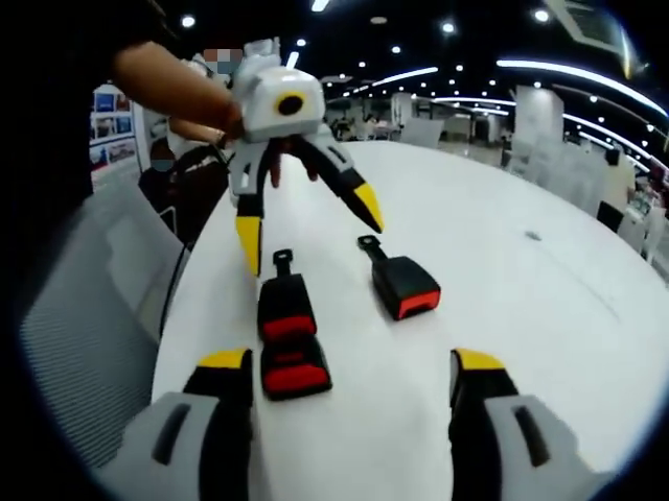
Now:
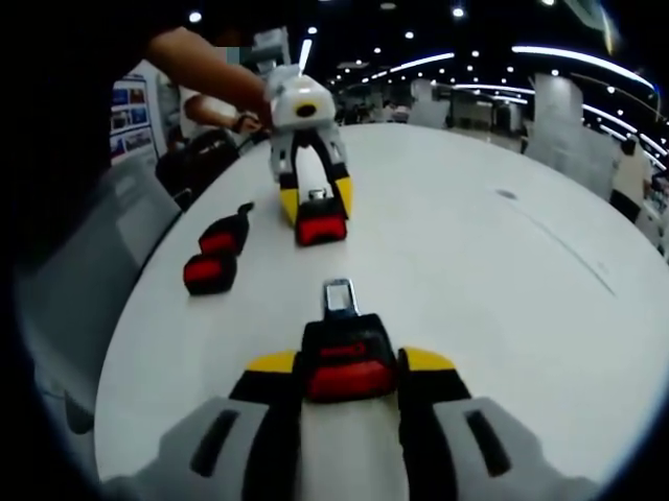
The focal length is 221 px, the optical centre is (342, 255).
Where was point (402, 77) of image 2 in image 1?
[383, 91]
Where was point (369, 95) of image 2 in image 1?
[349, 109]
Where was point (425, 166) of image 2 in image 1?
[452, 201]
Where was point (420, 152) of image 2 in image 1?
[436, 182]
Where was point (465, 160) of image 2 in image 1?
[479, 190]
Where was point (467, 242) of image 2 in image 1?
[525, 295]
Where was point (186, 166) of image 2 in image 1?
[173, 182]
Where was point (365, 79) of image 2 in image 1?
[346, 93]
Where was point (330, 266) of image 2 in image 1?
[435, 340]
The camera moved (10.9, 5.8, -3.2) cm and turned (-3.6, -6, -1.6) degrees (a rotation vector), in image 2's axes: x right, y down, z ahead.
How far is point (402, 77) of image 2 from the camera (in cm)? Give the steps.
Match in image 1: (383, 91)
Lens distortion: too large to triangulate
Estimated depth ≈ 451.0 cm
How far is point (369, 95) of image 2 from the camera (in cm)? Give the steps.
Match in image 1: (349, 109)
Lens distortion: too large to triangulate
Estimated depth ≈ 503.5 cm
